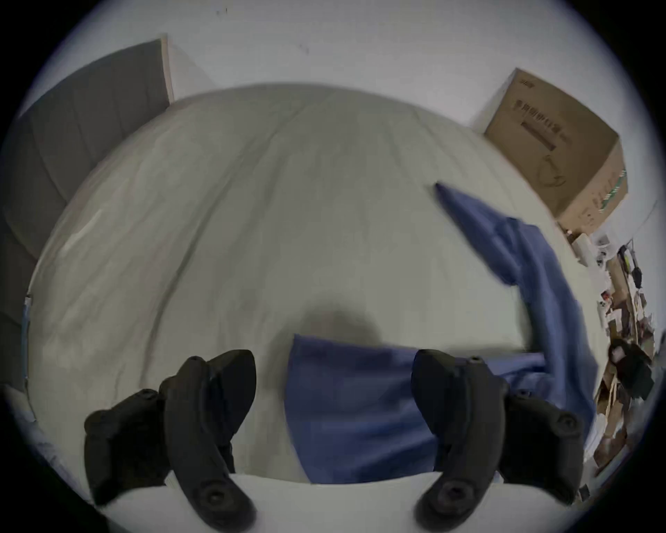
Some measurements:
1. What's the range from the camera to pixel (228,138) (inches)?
About 9.4 inches.
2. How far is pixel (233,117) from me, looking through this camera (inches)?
Roughly 11.3 inches.
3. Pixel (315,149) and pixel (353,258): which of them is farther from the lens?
It's pixel (315,149).
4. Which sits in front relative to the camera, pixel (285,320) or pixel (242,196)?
Pixel (285,320) is closer to the camera.
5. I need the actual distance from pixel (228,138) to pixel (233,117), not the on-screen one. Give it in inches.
roughly 4.6 inches
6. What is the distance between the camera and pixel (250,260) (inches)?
I'd say 5.7 inches.
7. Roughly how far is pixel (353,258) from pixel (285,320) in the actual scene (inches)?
They're about 2.8 inches apart.
